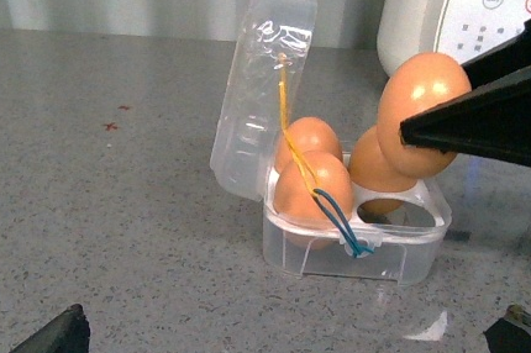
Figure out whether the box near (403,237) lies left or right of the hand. right
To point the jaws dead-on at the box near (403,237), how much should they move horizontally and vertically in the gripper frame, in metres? 0.070 m right / 0.061 m down
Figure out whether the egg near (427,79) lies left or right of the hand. right
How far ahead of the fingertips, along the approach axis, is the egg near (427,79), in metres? about 0.139 m
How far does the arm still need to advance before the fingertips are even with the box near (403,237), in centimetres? about 13.1 cm
